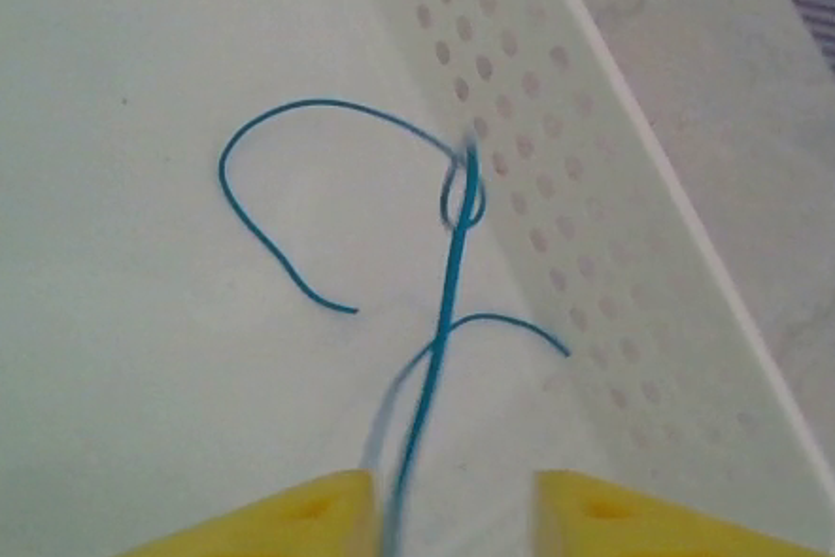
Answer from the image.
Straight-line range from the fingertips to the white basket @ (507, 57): 17 centimeters.
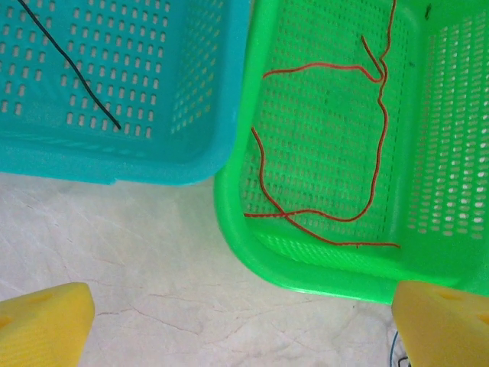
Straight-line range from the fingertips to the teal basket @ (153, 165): 9 centimeters.
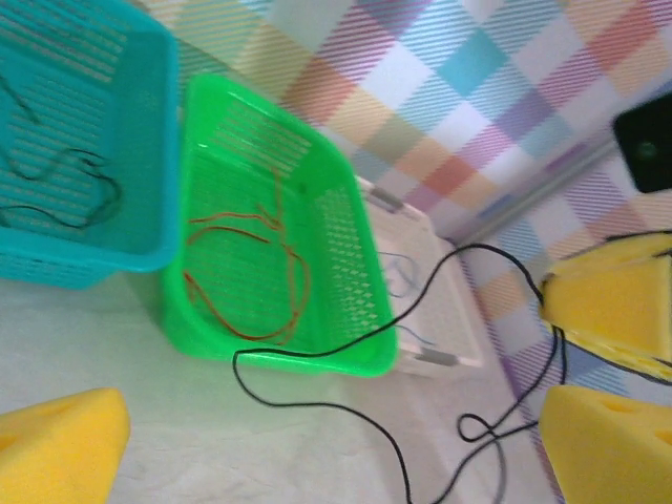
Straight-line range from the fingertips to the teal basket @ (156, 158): 35 centimeters.
